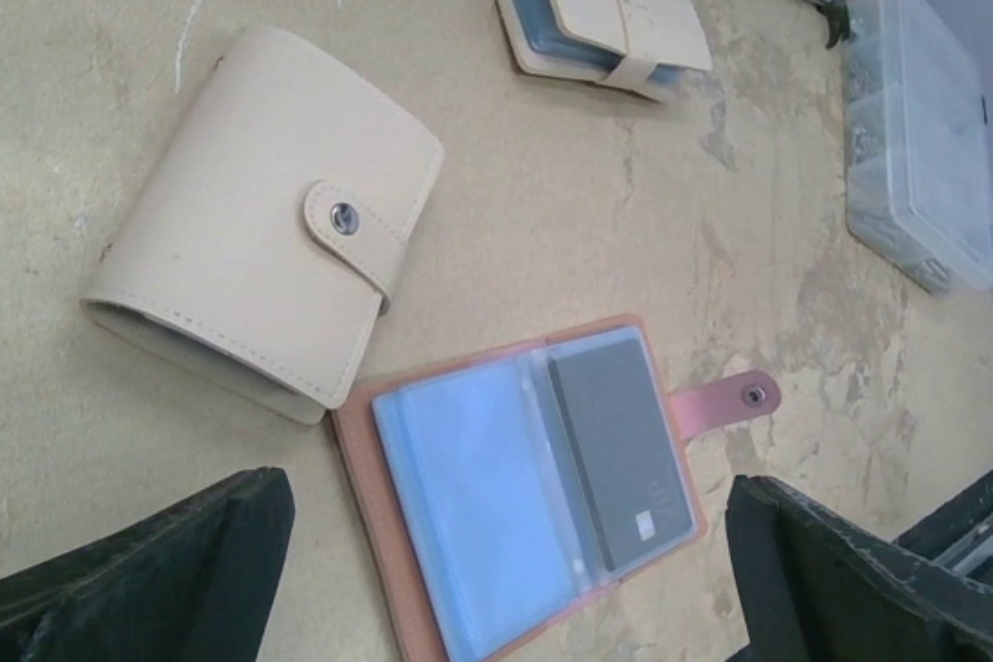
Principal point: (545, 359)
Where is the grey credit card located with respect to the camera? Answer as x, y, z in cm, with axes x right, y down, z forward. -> (2.3, 0.8, 32.0)
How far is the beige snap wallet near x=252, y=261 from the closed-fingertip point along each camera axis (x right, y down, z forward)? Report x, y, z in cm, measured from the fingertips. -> (-7.4, -5.2, 6.7)
